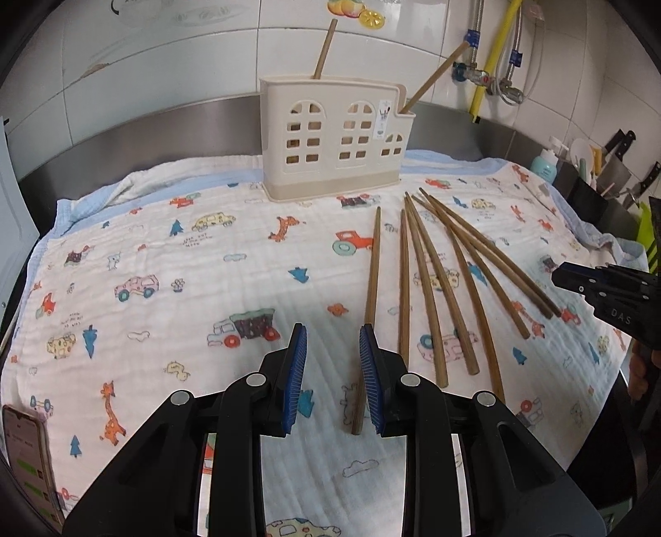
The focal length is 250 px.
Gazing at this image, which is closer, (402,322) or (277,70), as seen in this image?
(402,322)

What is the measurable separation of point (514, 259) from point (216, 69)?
18.93 inches

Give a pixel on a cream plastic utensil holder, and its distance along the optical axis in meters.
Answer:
(337, 136), 0.255 meters

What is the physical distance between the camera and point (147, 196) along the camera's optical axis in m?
0.282

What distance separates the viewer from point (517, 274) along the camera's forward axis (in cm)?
24.3

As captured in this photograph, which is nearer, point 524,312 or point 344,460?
point 344,460

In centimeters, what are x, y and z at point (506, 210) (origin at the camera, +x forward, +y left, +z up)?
(35.0, -29.2, 9.6)

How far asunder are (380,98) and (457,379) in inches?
11.16

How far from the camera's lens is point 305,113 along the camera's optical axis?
222mm

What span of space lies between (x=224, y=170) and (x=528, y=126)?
73.3 centimetres

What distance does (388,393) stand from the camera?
0.247 ft

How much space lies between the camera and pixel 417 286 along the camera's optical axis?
21.8 cm

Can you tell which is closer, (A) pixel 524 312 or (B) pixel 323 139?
(A) pixel 524 312

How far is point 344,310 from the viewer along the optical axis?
19.5 centimetres

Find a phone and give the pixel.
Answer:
[29, 459]

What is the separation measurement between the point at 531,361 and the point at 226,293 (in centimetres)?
27.4

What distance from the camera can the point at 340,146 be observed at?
10.45 inches

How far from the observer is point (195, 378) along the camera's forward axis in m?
0.142

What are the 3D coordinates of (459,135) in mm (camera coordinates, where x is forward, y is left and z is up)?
(453, -276, 287)

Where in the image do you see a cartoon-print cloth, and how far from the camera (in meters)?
(165, 269), 0.203 meters
